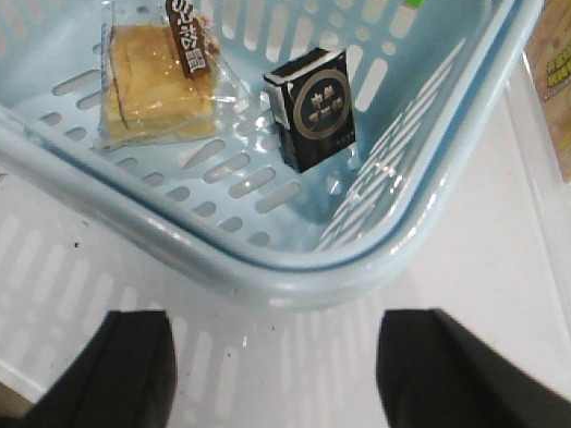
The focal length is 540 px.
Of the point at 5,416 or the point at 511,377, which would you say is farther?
the point at 5,416

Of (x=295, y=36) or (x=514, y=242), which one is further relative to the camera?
(x=514, y=242)

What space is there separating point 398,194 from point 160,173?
0.751 ft

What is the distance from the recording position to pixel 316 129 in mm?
368

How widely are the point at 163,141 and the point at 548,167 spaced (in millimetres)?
298

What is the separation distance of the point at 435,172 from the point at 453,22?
0.129 meters

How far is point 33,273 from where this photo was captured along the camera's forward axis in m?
0.349

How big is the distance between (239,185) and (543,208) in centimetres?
23.1

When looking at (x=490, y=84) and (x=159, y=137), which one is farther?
(x=159, y=137)

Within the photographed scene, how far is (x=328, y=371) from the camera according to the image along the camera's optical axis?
352mm

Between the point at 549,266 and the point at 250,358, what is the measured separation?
0.228 metres

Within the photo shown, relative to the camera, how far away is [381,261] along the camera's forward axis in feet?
0.599

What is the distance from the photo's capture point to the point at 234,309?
0.358m

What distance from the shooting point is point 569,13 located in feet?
1.348

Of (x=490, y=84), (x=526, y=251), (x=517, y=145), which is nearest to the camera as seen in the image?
(x=490, y=84)

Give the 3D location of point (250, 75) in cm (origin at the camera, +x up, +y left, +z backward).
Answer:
(10.9, 2.8, -41.9)

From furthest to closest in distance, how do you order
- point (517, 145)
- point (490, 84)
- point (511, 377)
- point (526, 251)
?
point (517, 145) → point (526, 251) → point (490, 84) → point (511, 377)

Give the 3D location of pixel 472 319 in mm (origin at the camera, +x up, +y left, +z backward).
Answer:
(-73, -128, -378)

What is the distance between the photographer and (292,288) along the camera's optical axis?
17.5 centimetres

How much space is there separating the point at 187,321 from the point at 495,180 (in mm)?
255

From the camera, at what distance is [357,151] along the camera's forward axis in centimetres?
40.4

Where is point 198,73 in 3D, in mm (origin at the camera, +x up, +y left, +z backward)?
(94, 58, -354)

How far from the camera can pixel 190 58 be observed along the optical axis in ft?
1.153
